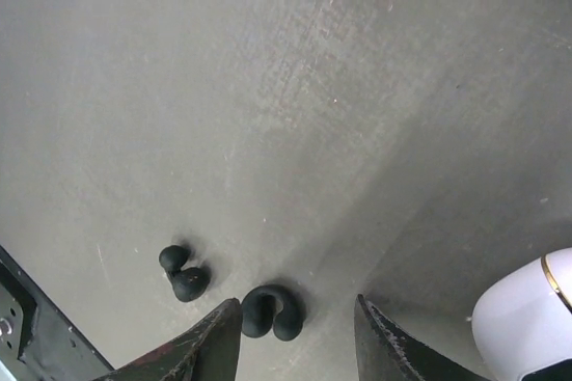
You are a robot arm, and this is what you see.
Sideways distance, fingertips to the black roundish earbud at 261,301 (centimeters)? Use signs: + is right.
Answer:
-1.5
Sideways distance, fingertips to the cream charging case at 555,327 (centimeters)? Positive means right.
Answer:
6.4
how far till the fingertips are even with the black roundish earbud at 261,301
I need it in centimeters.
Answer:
1.1
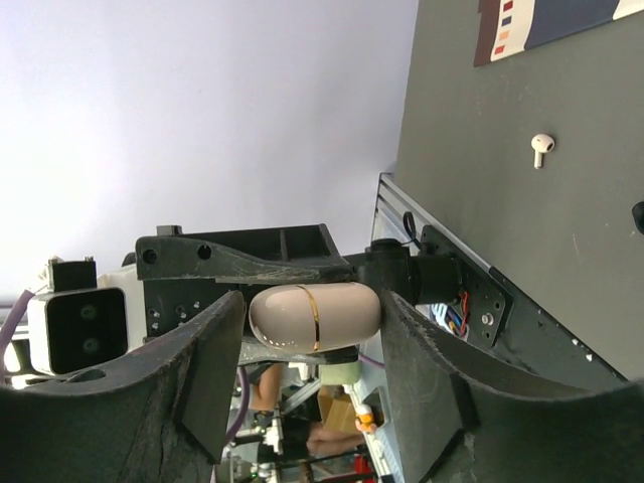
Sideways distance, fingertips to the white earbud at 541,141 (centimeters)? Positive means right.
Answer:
20.1
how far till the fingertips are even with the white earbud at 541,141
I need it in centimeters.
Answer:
21.4
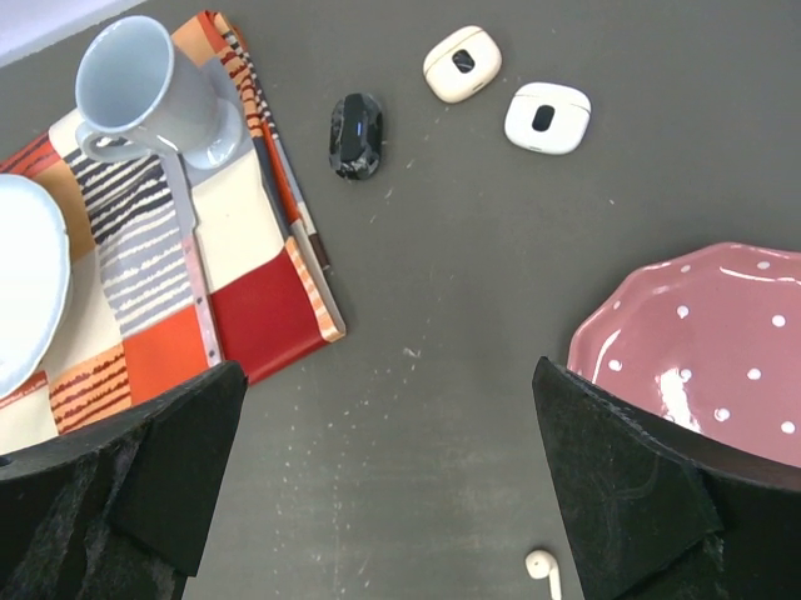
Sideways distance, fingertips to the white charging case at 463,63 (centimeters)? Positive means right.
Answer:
4.9
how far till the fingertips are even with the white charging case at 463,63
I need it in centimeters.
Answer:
27.3
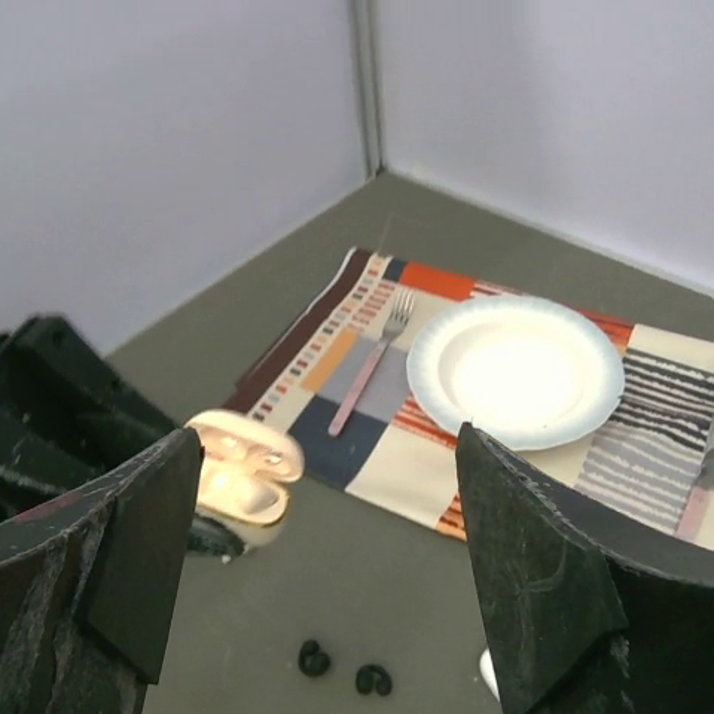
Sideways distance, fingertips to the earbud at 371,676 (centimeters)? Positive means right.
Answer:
2.5
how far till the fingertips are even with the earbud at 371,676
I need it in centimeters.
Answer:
1.8
